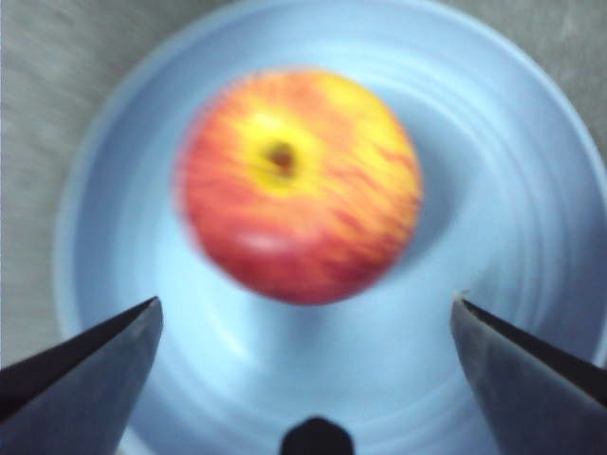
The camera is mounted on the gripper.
What's the z-distance of the light-blue plate @ column 503, row 142 from the camera (cm)?
Answer:
17.1cm.
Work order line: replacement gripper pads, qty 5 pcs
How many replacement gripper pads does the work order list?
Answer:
The work order lists 5 pcs of replacement gripper pads.
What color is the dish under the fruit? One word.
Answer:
Blue
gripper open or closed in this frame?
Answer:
The gripper is open.
What is the distance between the camera and pixel column 292, row 383 (cm)?
Answer:
16.6cm.
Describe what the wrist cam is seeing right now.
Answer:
A round red and yellow fruit, which looks like an apple, sits on a light blue round dish on a grey surface. Two dark gripper fingers reach in from the lower left and lower right, and a small black rounded part pokes in at the bottom. The picture is a bit blurry.
Which has more distance from the camera: pixel column 530, row 107 or the deep-red apple @ column 299, row 185?
Answer:
Pixel column 530, row 107.
